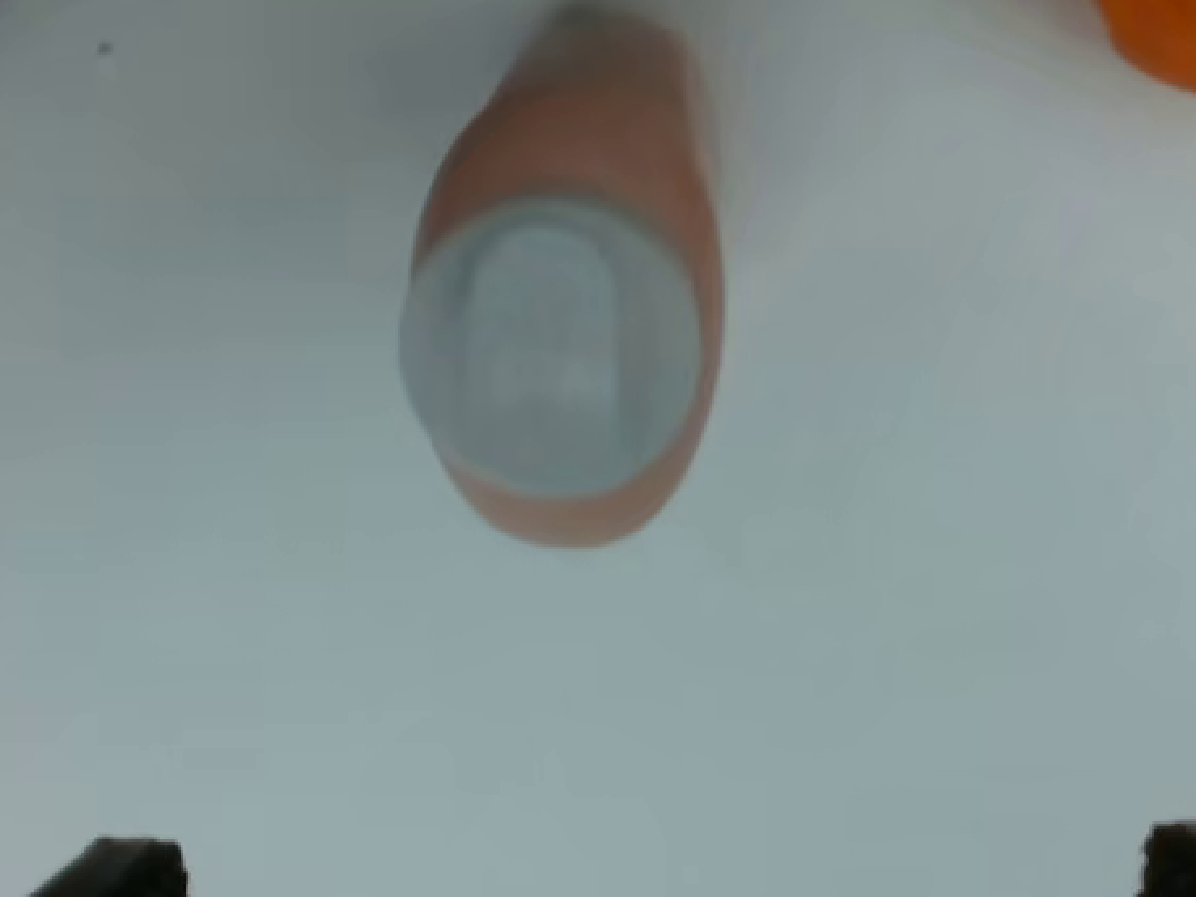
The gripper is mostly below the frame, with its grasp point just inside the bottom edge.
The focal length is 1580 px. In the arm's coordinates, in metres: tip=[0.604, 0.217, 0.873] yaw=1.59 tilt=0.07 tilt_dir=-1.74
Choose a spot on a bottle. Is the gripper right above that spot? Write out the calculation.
Bottle: pixel (561, 443)
Spot straight below the gripper: (688, 350)
Error right in the picture ≈ -0.014 m
Error up in the picture ≈ 0.011 m, after correcting for the viewing angle (in raw pixels, the point is below the landing spot)
Picture right, in the arm's axes = (cos(yaw), sin(yaw)) = (cos(1.59), sin(1.59)) = (-0.019, 1.000)
Picture up, in the arm's axes = (-sin(yaw), cos(yaw)) = (-1.000, -0.019)
Move = error right × picture right + error up × picture up = -0.014 × (-0.019, 1.000) + 0.011 × (-1.000, -0.019) = (-0.011, -0.014) m
New position = tip + move = (0.604, 0.217) + (-0.011, -0.014) = (0.593, 0.203) m
Length of the move = √((-0.011)² + (-0.014)²) = 0.018 m
Lined up (within 0.02 m)? 0.018 < 0.02, so yes
